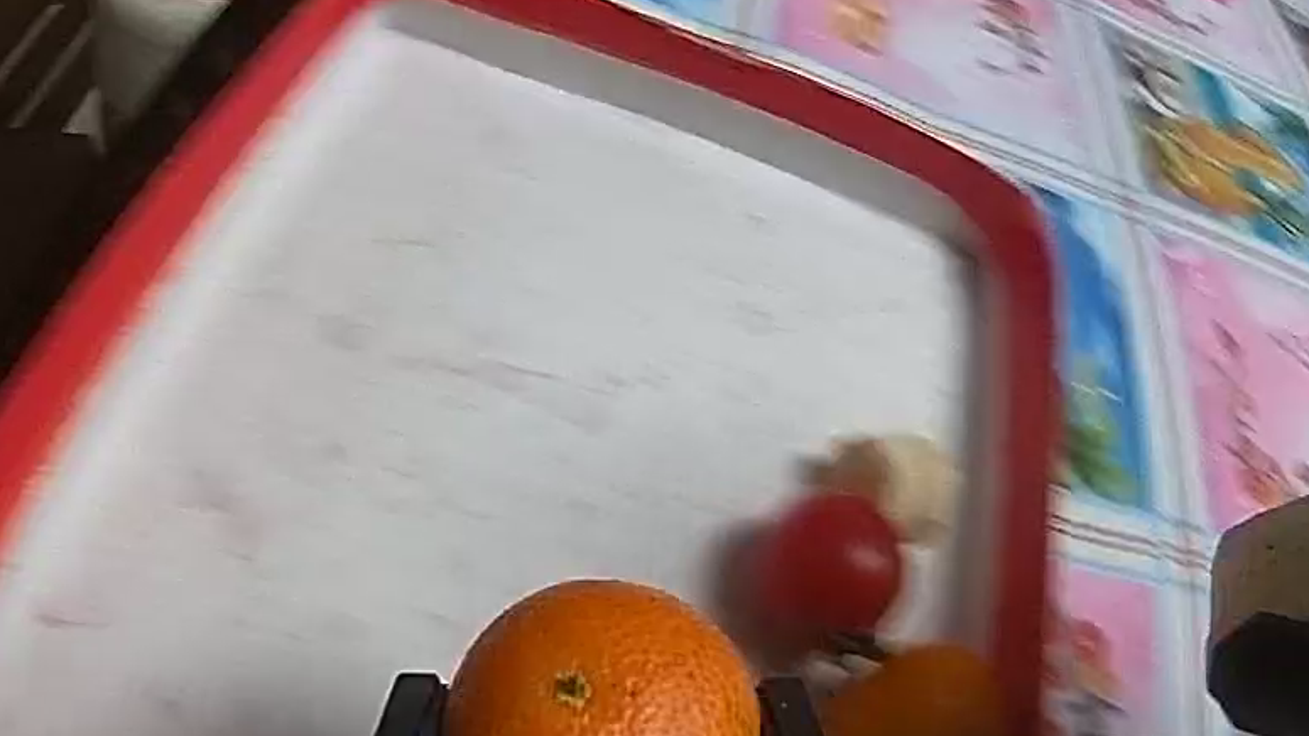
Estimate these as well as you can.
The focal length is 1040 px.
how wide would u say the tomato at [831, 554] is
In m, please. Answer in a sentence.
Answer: Side to side, the width of the tomato at [831, 554] is about 0.029 metres.
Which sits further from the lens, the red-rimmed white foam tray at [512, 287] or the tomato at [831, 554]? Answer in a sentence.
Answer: Comparing the tomato at [831, 554] with the red-rimmed white foam tray at [512, 287], the object at greater depth is the red-rimmed white foam tray.
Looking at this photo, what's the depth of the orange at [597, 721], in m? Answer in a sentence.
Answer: The depth at the orange at [597, 721] is 0.100 metres.
